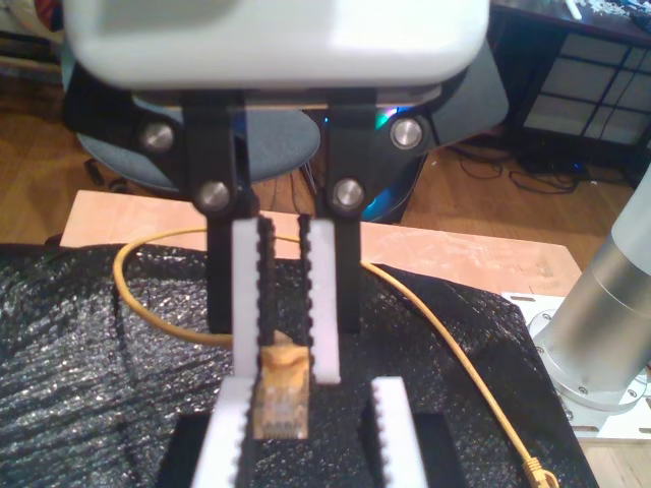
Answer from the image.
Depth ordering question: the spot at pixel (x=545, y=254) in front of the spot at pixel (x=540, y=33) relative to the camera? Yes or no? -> yes
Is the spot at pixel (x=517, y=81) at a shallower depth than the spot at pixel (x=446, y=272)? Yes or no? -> no
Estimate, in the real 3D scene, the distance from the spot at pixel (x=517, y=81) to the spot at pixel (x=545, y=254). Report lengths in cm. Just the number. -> 179.7
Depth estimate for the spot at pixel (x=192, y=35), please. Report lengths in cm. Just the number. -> 10.7
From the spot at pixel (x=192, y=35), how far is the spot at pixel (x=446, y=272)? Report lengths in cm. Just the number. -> 64.5
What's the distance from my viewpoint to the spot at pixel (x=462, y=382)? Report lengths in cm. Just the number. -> 50.1
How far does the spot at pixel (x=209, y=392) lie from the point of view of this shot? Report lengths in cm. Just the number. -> 44.2
